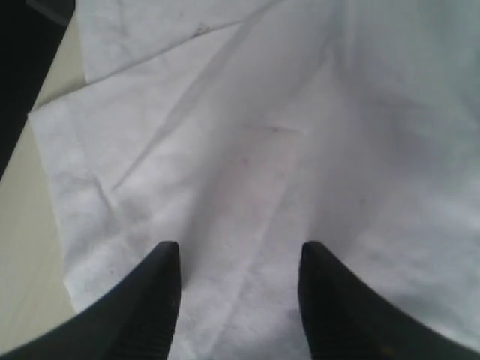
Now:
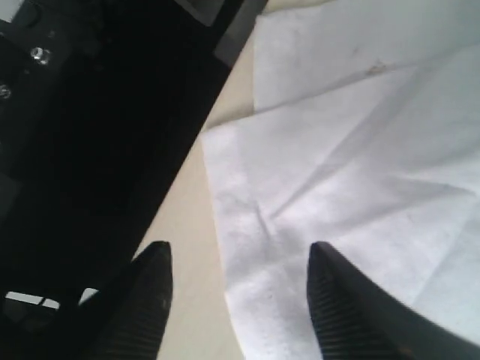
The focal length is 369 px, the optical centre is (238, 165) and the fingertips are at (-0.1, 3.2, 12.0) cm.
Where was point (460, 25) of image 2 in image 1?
out of view
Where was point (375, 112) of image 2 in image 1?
[205, 69]
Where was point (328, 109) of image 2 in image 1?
[161, 72]
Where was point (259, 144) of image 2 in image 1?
[94, 116]
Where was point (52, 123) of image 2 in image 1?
out of view
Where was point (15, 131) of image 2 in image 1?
out of view
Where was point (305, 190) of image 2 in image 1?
[146, 155]
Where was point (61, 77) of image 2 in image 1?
out of view
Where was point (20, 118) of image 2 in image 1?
out of view
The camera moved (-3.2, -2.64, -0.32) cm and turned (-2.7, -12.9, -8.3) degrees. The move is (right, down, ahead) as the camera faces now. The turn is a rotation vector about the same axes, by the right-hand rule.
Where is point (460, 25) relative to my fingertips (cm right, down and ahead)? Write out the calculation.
In image 1: out of view, so can't triangulate
Depth by eye ≈ 16.6 cm
Right of the camera ≈ 9.8 cm
Down from the camera ≈ -6.2 cm
From the fingertips = (right, down, depth) - fingertips = (9.8, -6.2, 16.6) - (-0.1, 3.2, 12.0) = (9.9, -9.4, 4.6) cm
Would the fingertips close on that exact spot? no
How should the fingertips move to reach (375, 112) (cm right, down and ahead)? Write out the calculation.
In image 1: (205, 69)
Lens distortion: small
Corrected for the turn = (205, 69) rotated by (2.7, 12.9, 8.3) degrees = (304, 51)
Shift in x = 304 - 375 = -71 px
Pixels from centre = 304 - 238 = 66 px
Depth = (focal length · move right - pixels from centre · move ahead) / shift = (369 · (-3.2) - 66 · (-0.32)) / (-71) = (-1180.8 - (-21.12)) / (-71) = -1159.68 / (-71) = 16.3 cm
Right of the camera = (x - centre x) · depth / focal length = (375 - 238) · 16.3 / 369 = 6.1 cm
Down from the camera = (y - centre y) · depth / focal length = (112 - 165) · 16.3 / 369 = -2.3 cm
From the fingertips = (right, down, depth) - fingertips = (6.1, -2.3, 16.3) - (-0.1, 3.2, 12.0) = (6.2, -5.5, 4.3) cm
Would the fingertips close on that exact spot? no
